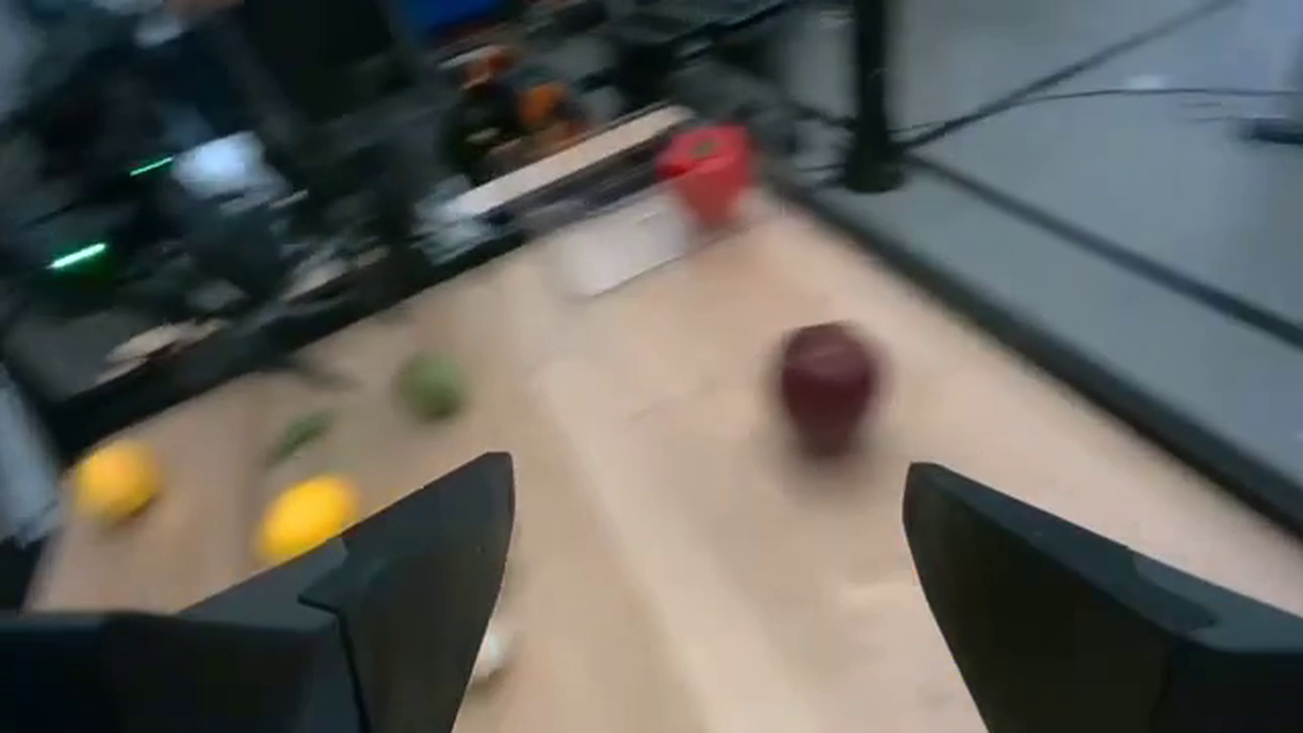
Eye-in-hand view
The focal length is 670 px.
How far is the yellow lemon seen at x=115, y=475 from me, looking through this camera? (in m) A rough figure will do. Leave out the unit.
0.54
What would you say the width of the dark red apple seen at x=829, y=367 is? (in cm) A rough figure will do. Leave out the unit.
6
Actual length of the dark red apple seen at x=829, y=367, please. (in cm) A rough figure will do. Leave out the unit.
8
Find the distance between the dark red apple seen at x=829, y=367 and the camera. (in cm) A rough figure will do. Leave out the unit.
38
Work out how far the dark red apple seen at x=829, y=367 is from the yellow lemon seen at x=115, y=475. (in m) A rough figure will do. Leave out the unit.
0.57
